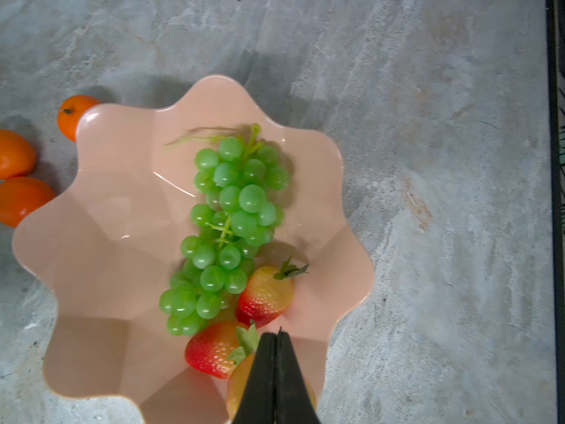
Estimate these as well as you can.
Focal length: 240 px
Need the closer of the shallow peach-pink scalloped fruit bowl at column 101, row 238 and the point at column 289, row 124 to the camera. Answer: The shallow peach-pink scalloped fruit bowl at column 101, row 238 is the nearer one.
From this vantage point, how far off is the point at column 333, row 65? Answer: Close to 25.7 cm.
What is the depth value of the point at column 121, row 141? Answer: I'd say 18.3 cm.
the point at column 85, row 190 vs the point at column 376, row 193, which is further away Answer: Probably the point at column 376, row 193.
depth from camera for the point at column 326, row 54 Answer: The camera is 25.6 cm from the point at column 326, row 54.
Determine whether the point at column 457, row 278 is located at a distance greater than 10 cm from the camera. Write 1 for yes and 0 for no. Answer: 1
